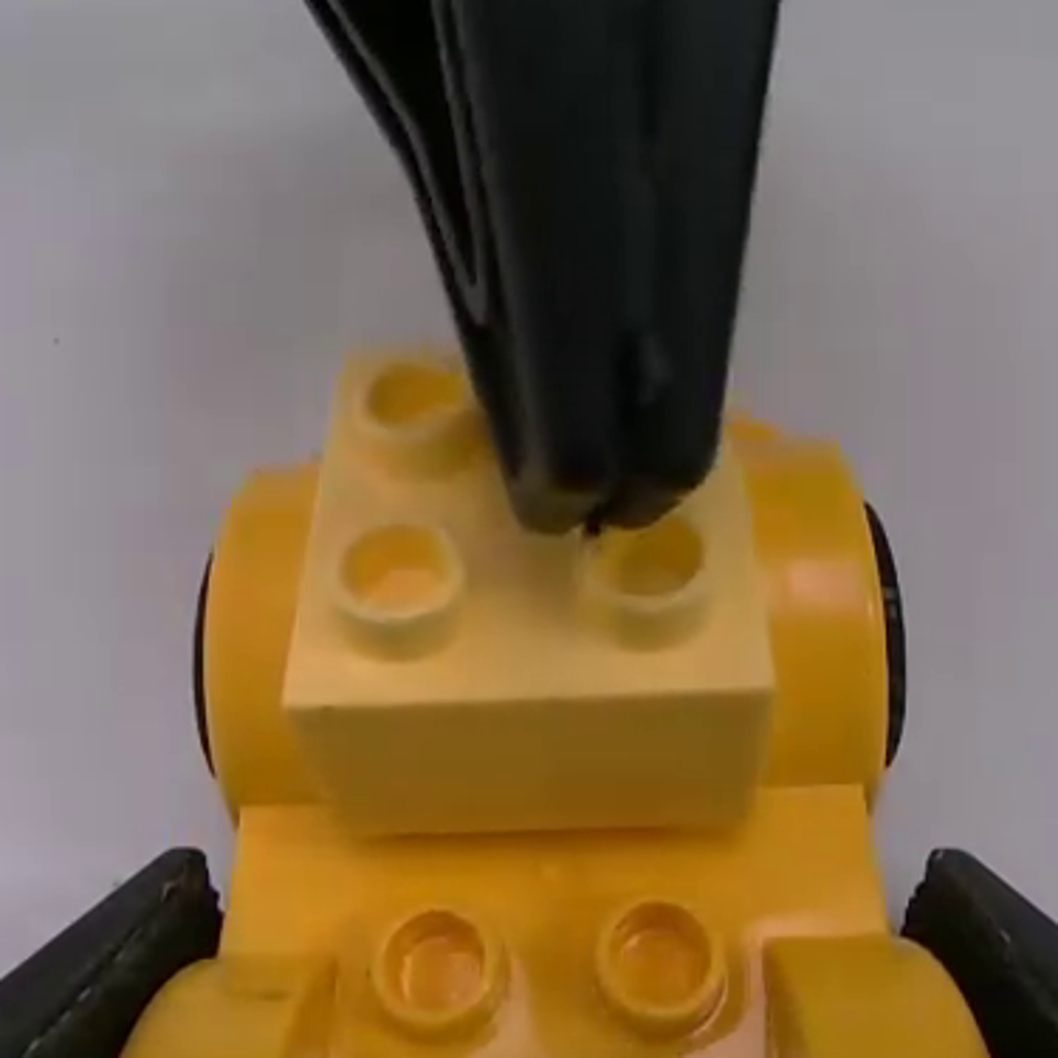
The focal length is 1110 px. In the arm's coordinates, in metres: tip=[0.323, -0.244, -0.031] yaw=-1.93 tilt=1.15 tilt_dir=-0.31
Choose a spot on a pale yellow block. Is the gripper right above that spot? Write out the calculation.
Pale yellow block: pixel (526, 751)
Where the gripper would land: (554, 918)
Gap right in the picture ≈ 0.001 m
Gap up in the picture ≈ 0.004 m
Picture right, in the arm's axes = (cos(yaw), sin(yaw)) = (cos(-1.93), sin(-1.93)) = (-0.352, -0.936)
Picture up, in the arm's axes = (-sin(yaw), cos(yaw)) = (0.936, -0.352)
Move = gap right * picture right + gap up * picture up = 0.001 * (-0.352, -0.936) + 0.004 * (0.936, -0.352) = (0.003, -0.002) m
New position = tip + move = (0.323, -0.244) + (0.003, -0.002) = (0.326, -0.246) m
Length of the move = sqrt(0.003^2 + (-0.002)^2) = 0.004 m
Lined up (within 0.02 m)? 0.004 < 0.02, so yes
